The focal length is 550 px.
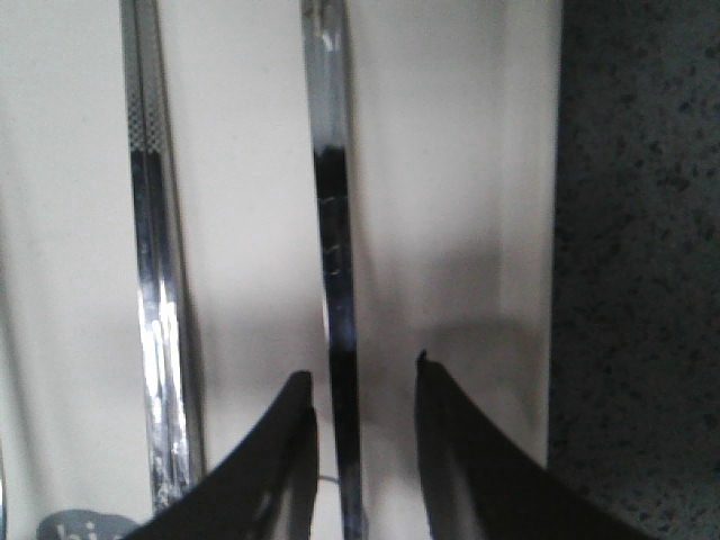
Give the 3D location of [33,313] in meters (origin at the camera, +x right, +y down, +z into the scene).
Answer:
(-0.083, 0.014, 0.143)

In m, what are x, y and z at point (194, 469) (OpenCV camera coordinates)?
(-0.041, 0.054, 0.142)

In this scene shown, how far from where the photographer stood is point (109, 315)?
0.461 ft

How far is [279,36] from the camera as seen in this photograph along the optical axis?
0.416 feet

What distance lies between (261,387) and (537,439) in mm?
67

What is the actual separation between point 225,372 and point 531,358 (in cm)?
7.4

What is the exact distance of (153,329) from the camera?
0.139m

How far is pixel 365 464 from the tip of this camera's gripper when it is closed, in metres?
0.028

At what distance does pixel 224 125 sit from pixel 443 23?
5.5 centimetres

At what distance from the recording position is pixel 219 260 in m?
0.135

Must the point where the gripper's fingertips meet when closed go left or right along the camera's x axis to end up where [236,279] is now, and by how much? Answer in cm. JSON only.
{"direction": "left", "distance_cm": 3.2}

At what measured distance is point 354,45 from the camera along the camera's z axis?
0.125 metres

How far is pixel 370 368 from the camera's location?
13.4 centimetres

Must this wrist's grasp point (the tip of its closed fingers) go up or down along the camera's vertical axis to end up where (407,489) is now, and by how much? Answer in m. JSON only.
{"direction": "down", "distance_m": 0.025}

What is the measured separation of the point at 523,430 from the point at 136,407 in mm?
96

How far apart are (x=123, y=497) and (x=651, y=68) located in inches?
6.45

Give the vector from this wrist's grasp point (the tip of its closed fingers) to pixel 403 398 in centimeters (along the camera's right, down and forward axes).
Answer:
(0.8, 0.2, 1.7)

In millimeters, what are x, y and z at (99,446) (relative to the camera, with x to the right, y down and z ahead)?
(-67, 49, 145)

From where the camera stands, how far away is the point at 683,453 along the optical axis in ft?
0.420

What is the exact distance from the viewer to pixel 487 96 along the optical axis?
0.399 feet

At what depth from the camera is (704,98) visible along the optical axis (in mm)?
119
